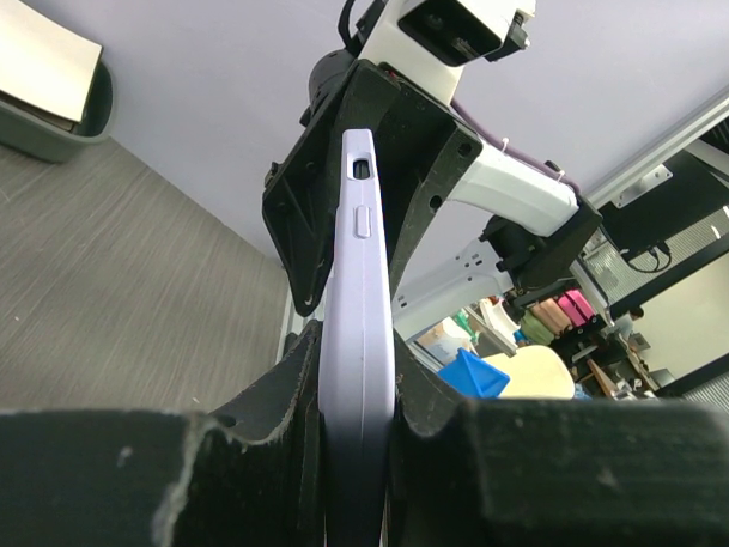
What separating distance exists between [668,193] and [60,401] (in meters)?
1.024

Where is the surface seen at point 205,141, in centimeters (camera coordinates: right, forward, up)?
(-26.6, 77.9, 22.0)

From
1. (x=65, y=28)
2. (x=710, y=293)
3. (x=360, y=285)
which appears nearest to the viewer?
(x=360, y=285)

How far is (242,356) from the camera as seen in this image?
0.637m

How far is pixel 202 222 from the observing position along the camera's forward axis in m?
0.762

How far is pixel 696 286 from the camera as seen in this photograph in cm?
427.2

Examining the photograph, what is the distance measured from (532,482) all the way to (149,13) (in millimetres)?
825

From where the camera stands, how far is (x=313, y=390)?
0.089 metres

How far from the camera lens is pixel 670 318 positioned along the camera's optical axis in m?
4.313

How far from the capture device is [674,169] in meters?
0.907

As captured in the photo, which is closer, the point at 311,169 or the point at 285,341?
the point at 311,169

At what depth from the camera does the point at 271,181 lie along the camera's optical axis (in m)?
0.269

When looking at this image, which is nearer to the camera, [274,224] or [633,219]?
[274,224]

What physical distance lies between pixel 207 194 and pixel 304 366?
2.500ft

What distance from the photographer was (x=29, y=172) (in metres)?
0.551

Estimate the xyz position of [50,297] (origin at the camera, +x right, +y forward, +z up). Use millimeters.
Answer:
(-320, 473, -24)

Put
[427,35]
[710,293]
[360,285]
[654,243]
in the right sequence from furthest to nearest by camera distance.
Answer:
[710,293] > [654,243] > [427,35] > [360,285]

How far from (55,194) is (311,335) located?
22.77 inches

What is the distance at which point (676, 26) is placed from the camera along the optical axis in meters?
0.702

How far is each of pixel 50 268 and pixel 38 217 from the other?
0.073 m

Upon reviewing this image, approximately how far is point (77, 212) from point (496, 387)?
876 mm

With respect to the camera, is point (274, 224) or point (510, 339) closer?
point (274, 224)

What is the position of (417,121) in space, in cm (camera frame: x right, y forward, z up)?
(2.8, 25.4, 8.2)
